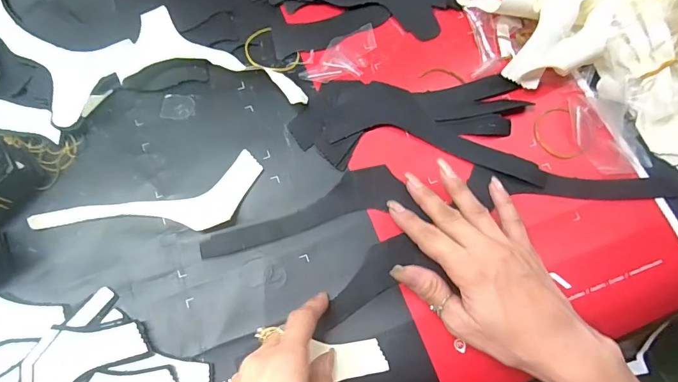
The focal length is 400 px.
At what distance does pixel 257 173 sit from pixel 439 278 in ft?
0.548

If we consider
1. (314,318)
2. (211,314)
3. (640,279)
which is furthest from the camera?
(640,279)

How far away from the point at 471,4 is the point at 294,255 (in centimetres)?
27.9

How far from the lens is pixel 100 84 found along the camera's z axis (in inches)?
13.78

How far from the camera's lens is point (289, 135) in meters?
0.350

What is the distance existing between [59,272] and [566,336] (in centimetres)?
37.0

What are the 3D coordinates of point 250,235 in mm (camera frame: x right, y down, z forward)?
(-72, 36, 322)

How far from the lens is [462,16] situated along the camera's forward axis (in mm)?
395

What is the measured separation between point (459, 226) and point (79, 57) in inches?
13.82

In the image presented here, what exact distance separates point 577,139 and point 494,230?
131 mm

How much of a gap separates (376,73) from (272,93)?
0.311ft

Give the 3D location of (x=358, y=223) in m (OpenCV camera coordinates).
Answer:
(0.016, 0.027, 0.330)

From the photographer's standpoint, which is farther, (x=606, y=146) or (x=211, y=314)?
(x=606, y=146)

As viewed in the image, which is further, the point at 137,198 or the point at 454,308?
the point at 137,198

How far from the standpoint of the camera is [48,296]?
30.0cm

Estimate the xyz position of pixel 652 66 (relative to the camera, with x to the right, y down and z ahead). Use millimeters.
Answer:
(261, -102, 354)

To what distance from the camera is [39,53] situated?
0.349 meters

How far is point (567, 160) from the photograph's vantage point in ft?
1.160

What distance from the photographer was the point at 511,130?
36.4 centimetres

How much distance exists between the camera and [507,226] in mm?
311

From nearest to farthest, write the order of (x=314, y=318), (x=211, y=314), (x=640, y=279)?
(x=314, y=318), (x=211, y=314), (x=640, y=279)

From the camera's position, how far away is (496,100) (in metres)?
0.370

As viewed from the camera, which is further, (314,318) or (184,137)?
(184,137)
